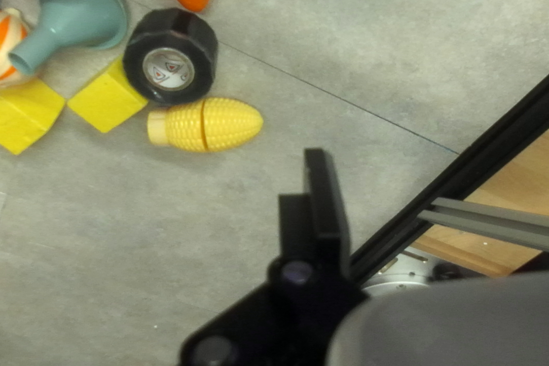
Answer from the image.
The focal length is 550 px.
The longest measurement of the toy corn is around 3 in.
